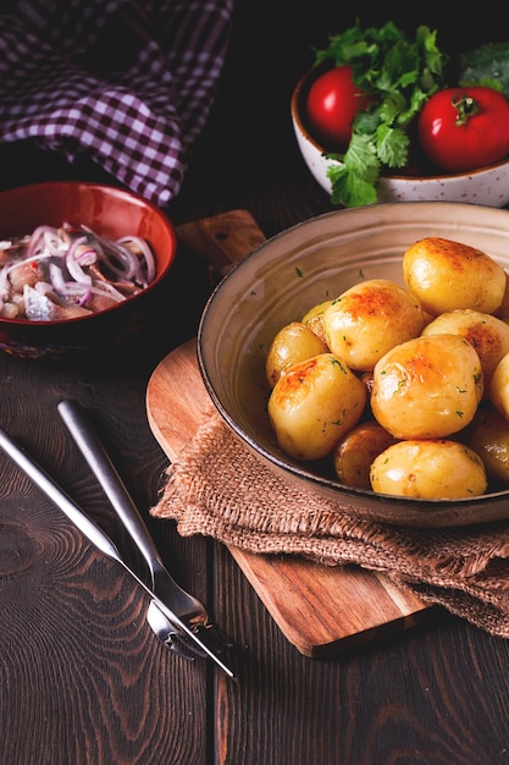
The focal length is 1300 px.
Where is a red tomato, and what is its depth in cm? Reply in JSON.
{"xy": [333, 108], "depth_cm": 93.9}
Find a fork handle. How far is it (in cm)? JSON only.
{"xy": [110, 480], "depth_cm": 75.8}
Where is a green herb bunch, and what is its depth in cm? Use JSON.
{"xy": [388, 103], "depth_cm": 91.7}
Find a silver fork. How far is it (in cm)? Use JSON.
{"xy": [162, 583], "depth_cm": 69.9}
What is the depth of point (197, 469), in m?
0.735
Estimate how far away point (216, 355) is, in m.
0.726
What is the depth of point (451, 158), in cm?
91.2
